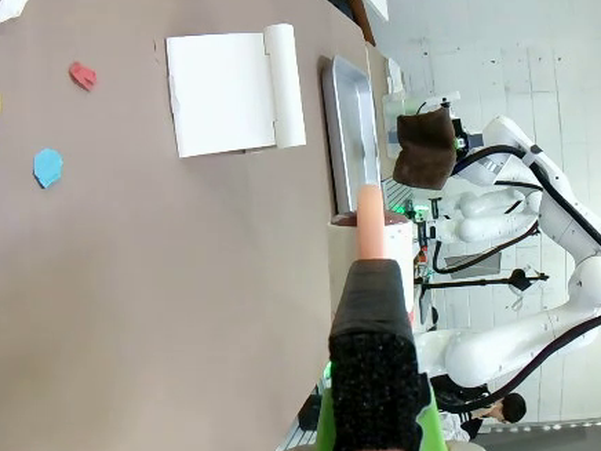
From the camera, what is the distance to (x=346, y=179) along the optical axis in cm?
81.5

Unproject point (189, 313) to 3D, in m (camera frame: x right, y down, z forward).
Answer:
(-0.093, 0.072, 0.405)

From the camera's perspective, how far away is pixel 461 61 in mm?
3334

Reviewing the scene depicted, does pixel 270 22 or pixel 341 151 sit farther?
pixel 341 151

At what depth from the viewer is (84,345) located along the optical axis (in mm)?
288

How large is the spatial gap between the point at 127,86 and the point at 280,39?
14.0 centimetres

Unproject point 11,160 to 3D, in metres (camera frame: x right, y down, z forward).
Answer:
(-0.161, -0.037, 0.245)

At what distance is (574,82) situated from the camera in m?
3.145

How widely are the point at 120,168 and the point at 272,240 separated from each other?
10.43 inches

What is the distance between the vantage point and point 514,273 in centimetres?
262.8

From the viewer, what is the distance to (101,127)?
12.52 inches

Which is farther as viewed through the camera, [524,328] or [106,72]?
[524,328]

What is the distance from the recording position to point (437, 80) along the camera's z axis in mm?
3414

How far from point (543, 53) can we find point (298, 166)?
324.9cm

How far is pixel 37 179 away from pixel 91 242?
58mm

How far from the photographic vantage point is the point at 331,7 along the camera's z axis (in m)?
0.896

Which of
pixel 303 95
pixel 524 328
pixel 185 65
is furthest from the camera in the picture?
pixel 524 328
